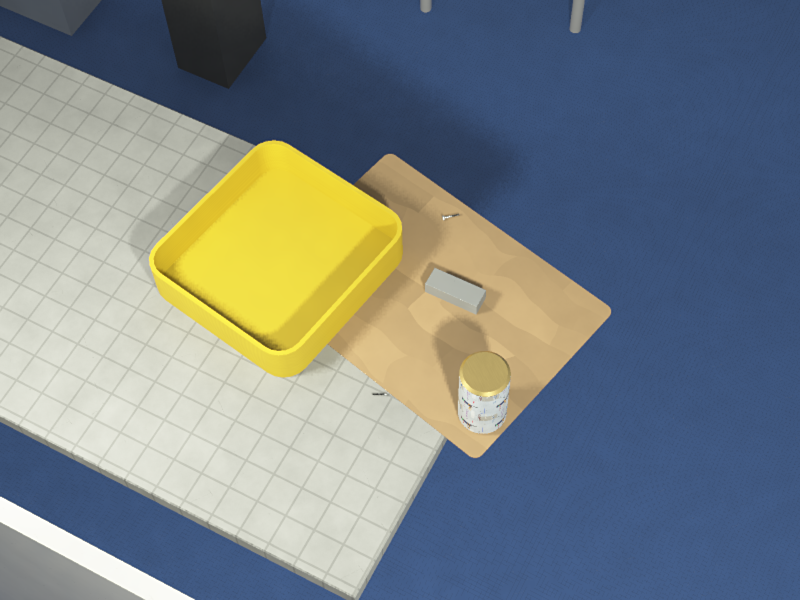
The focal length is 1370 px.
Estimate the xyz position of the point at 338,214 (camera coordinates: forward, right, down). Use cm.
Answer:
(202.1, -9.1, -12.6)

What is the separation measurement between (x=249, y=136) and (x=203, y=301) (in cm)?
138.3

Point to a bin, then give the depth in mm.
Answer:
[277, 257], 1986 mm

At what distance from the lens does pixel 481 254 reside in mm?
1985

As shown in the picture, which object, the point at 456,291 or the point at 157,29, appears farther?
the point at 157,29

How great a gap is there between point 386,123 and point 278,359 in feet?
5.027

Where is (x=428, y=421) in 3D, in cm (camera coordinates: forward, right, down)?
(185.3, 3.9, 16.4)

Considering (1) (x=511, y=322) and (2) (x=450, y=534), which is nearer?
(1) (x=511, y=322)

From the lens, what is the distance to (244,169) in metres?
2.006

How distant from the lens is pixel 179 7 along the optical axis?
315.7cm

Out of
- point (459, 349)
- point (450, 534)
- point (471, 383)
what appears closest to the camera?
point (471, 383)

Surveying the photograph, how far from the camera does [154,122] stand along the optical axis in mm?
2119

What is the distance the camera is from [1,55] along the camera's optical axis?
219.2 centimetres

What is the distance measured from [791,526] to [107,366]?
59.54 inches

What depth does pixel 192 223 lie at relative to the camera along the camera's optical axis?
6.451 feet

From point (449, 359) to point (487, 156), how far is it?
140.3cm

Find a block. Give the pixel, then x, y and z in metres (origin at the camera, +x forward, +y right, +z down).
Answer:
(455, 291), at (1.928, 0.078, -0.012)

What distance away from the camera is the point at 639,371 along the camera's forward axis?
2.939 meters

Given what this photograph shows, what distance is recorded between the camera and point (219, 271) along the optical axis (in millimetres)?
1976
